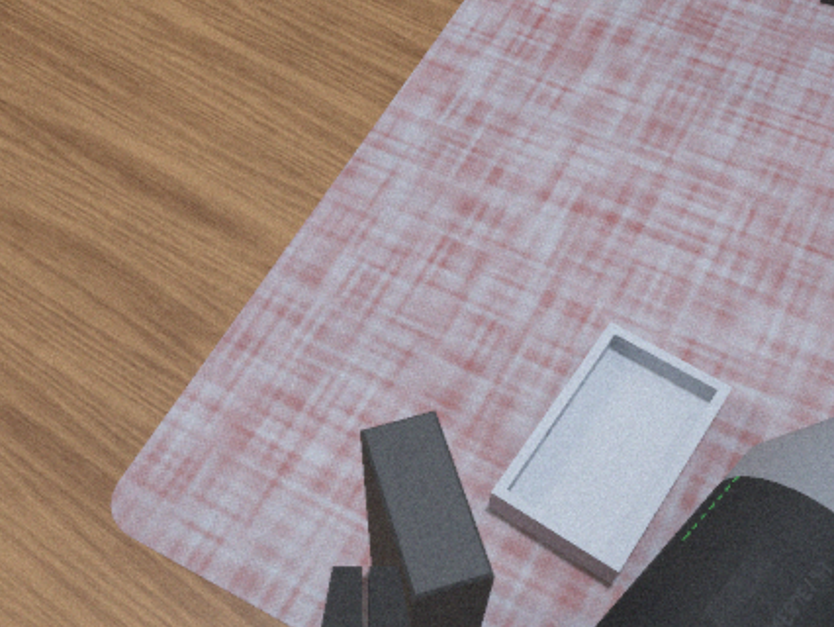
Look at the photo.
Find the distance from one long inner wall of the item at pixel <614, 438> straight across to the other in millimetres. 36
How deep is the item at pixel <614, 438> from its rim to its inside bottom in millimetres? 8
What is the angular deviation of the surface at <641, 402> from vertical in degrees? 90
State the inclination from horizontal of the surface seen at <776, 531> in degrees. 18
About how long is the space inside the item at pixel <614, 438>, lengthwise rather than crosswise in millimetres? 66
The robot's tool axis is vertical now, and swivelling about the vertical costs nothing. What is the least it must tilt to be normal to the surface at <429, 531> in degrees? 0
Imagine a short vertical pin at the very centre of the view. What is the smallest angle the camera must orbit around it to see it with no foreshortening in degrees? 57
